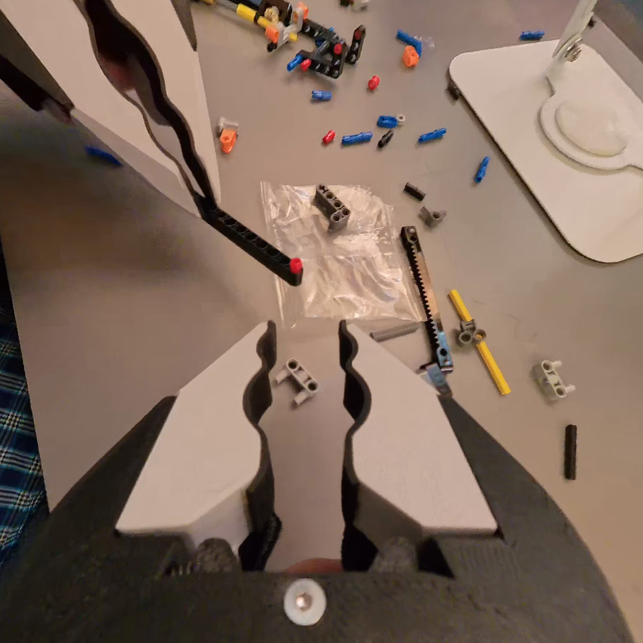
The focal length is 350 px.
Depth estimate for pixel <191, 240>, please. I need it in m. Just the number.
0.224
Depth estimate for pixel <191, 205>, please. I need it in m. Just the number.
0.187
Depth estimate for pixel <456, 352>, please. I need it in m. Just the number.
0.219
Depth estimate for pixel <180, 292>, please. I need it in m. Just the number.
0.207
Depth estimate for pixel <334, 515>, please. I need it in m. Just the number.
0.166
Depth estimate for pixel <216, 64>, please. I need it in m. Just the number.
0.297
